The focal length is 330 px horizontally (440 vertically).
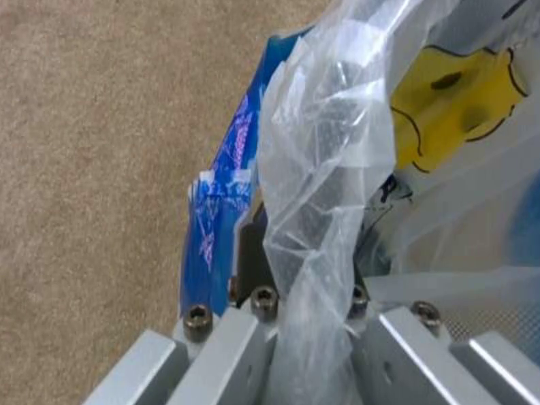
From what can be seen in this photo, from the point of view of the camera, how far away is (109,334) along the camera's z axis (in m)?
0.311

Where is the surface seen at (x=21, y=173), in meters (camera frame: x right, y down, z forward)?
(-0.263, -0.023, 0.331)

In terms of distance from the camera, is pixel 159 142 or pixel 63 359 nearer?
pixel 63 359

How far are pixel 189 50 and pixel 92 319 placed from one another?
0.262 m

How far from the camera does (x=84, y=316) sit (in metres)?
0.310

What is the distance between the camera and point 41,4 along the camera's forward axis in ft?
1.263

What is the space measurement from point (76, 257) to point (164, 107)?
0.520 feet

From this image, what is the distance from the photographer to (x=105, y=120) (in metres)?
0.366

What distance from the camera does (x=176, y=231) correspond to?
0.352m

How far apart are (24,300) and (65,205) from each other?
0.079 meters

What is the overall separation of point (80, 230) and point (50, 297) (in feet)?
0.186

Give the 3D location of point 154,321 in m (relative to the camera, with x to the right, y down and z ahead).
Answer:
(-0.118, 0.090, 0.323)

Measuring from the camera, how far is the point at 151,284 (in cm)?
33.2

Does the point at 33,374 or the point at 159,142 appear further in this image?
the point at 159,142

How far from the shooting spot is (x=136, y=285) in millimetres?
329

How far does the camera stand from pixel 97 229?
334 millimetres
